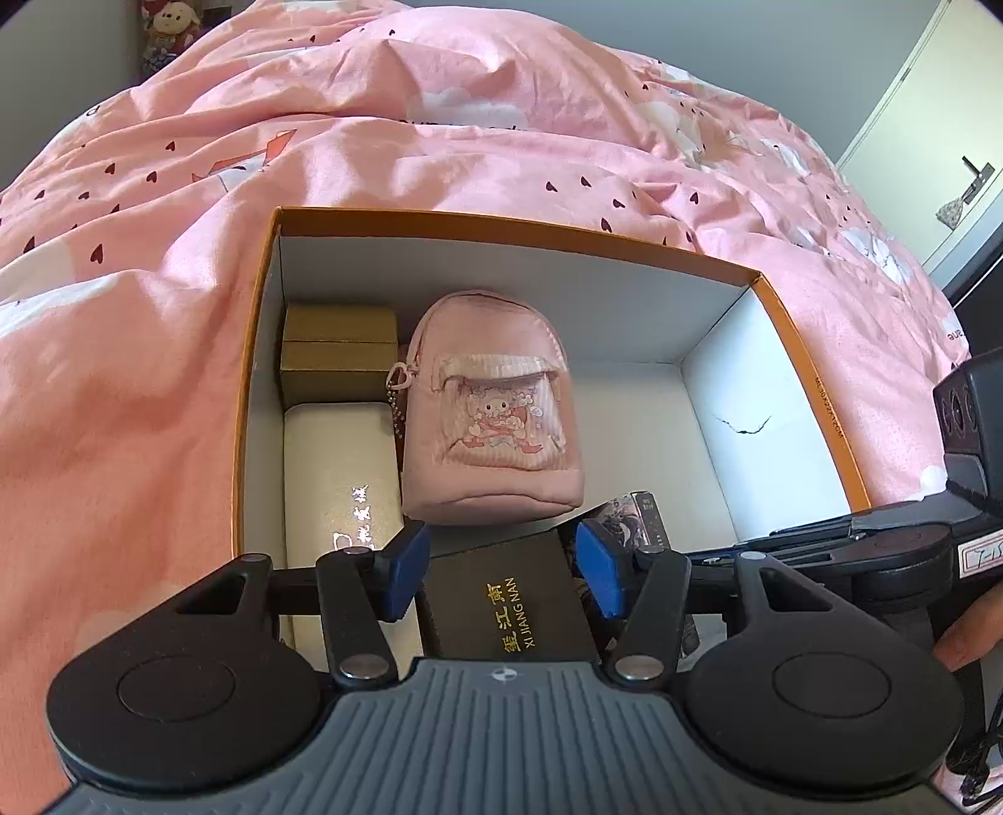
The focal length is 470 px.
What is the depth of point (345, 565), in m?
0.09
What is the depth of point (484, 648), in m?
0.19
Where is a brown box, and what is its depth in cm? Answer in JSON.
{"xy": [339, 352], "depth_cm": 21.5}
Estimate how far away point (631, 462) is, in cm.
30.9
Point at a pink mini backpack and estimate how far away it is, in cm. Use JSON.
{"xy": [493, 434], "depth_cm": 21.6}
